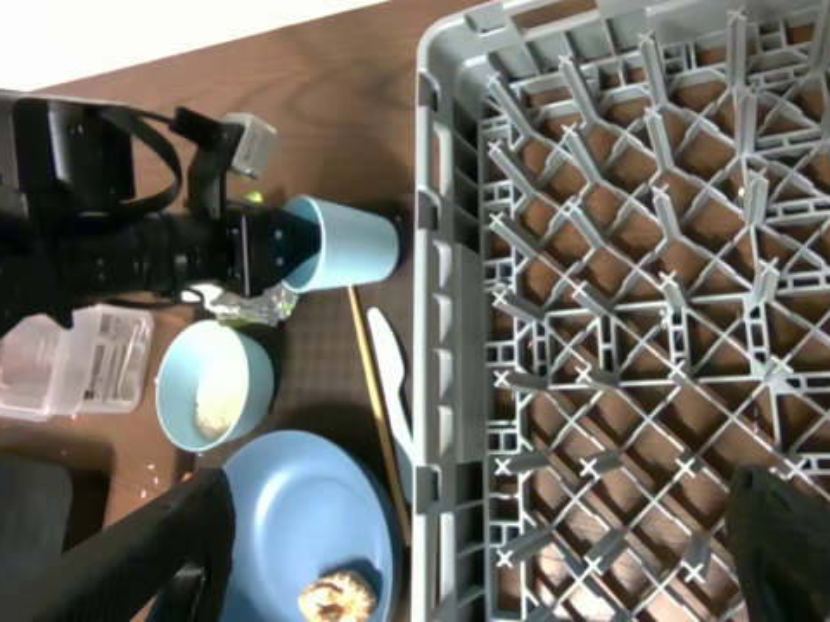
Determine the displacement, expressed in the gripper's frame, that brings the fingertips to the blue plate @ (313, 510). 15.1 centimeters to the left / 29.5 centimeters down / 30.0 centimeters forward
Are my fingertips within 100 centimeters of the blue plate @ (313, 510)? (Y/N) Y
